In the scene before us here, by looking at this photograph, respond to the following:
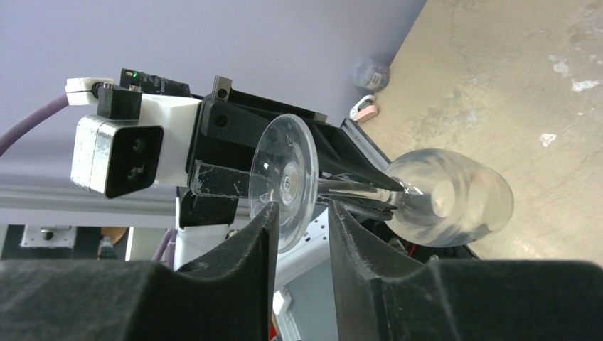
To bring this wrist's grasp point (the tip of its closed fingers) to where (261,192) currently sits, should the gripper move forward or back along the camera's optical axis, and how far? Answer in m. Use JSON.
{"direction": "forward", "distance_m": 0.030}

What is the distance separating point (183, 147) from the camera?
19.7cm

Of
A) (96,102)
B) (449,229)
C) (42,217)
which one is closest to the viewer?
(96,102)

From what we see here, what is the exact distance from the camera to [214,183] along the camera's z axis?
0.191 m

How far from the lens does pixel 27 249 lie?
2.830 ft

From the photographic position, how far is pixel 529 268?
34 millimetres

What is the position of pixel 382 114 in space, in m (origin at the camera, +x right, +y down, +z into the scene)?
(0.157, -0.127, 0.642)

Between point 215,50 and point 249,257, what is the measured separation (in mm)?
534

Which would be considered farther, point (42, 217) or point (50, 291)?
point (42, 217)

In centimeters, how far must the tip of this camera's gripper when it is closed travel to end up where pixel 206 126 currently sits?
7.8

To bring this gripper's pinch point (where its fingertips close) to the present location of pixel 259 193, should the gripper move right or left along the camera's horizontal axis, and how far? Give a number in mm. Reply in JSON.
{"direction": "left", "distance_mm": 26}

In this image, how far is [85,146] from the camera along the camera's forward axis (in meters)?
0.158

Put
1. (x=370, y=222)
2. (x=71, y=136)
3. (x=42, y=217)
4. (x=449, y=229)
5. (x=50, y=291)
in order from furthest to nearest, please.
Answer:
(x=42, y=217)
(x=71, y=136)
(x=370, y=222)
(x=449, y=229)
(x=50, y=291)

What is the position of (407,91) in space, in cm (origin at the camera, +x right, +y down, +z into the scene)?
(19.4, -16.3, 59.4)

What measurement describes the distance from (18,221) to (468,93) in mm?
853

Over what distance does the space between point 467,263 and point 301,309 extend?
0.842 m

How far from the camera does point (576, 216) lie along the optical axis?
1.167 ft

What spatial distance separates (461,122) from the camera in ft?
1.608

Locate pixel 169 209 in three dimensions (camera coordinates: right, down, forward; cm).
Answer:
(-30.5, 7.6, 68.1)

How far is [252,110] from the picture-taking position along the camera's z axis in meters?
0.189

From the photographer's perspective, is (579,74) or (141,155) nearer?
(141,155)

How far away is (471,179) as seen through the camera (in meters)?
0.191

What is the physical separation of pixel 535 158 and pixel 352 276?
43.7cm

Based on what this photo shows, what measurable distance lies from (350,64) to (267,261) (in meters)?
0.622

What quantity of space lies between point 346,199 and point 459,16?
1.622 ft

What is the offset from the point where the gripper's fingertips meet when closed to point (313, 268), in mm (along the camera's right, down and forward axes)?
(18, 221, 632)
